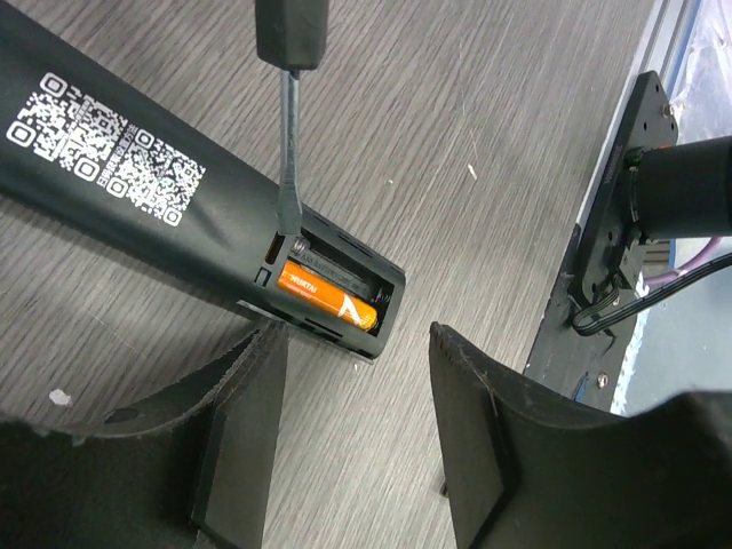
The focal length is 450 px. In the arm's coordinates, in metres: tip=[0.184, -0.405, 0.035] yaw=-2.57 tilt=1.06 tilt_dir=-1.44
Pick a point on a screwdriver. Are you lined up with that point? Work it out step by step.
Screwdriver: pixel (291, 25)
Spot straight below the gripper: (341, 329)
Gap right in the image ≈ -0.053 m
Gap up in the image ≈ 0.058 m
Image right, in the arm's axes = (cos(yaw), sin(yaw)) = (cos(-2.57), sin(-2.57)) = (-0.841, -0.541)
Image up, in the arm's axes = (-sin(yaw), cos(yaw)) = (0.541, -0.841)
Move = gap right * image right + gap up * image up = -0.053 * (-0.841, -0.541) + 0.058 * (0.541, -0.841) = (0.076, -0.020) m
Target = tip + move = (0.184, -0.405) + (0.076, -0.020) = (0.260, -0.425) m
Distance to move = sqrt(0.076^2 + (-0.020)^2) = 0.079 m
Lined up (within 0.02 m)? 0.079 >= 0.02, so no
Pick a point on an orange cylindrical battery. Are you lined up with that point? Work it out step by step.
Orange cylindrical battery: pixel (295, 280)
Spot straight below the gripper: (341, 329)
Gap right in the image ≈ -0.019 m
Gap up in the image ≈ 0.016 m
Image right, in the arm's axes = (cos(yaw), sin(yaw)) = (cos(-2.57), sin(-2.57)) = (-0.841, -0.541)
Image up, in the arm's axes = (-sin(yaw), cos(yaw)) = (0.541, -0.841)
Move = gap right * image right + gap up * image up = -0.019 * (-0.841, -0.541) + 0.016 * (0.541, -0.841) = (0.025, -0.003) m
Target = tip + move = (0.184, -0.405) + (0.025, -0.003) = (0.209, -0.408) m
Distance to move = sqrt(0.025^2 + (-0.003)^2) = 0.025 m
Lined up (within 0.02 m)? 0.025 >= 0.02, so no
